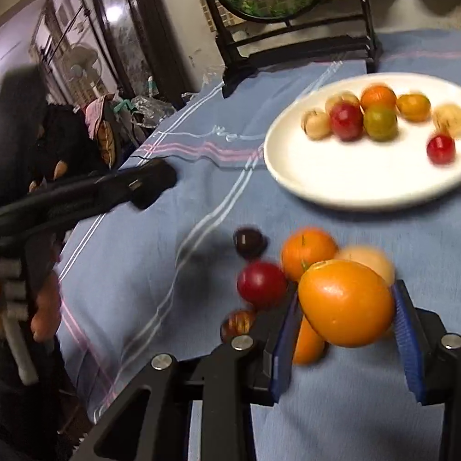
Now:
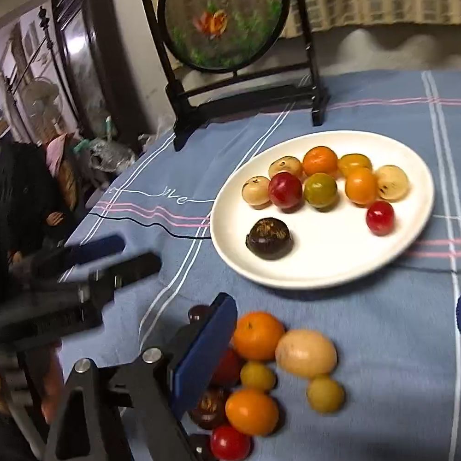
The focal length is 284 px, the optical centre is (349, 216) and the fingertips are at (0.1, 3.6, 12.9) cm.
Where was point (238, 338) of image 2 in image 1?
[289, 253]
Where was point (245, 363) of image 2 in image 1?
[293, 283]
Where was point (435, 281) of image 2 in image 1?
out of view
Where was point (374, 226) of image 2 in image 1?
[434, 156]
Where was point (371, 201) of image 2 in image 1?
[431, 134]
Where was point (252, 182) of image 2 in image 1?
[310, 113]
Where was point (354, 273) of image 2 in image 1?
[415, 197]
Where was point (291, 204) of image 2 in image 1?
[351, 134]
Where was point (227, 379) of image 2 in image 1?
[270, 298]
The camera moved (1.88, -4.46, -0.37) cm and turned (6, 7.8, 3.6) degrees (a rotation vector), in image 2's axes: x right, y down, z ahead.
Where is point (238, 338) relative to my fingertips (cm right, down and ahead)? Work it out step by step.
In image 1: (289, 253)
Lens distortion: too large to triangulate
Depth ≈ 20.1 cm
Right of the camera ≈ -8.9 cm
Down from the camera ≈ 9.8 cm
Offset = (right, down, depth) - fingertips = (-8.9, 9.8, 20.1) - (0.1, 3.6, 12.9) = (-9.0, 6.2, 7.2) cm
Between the fingers? no
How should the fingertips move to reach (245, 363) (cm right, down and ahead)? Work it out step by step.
In image 1: (293, 283)
Lens distortion: too large to triangulate
Depth ≈ 20.0 cm
Right of the camera ≈ -8.5 cm
Down from the camera ≈ 12.1 cm
Offset = (right, down, depth) - fingertips = (-8.5, 12.1, 20.0) - (0.1, 3.6, 12.9) = (-8.6, 8.5, 7.1) cm
Between the fingers? no
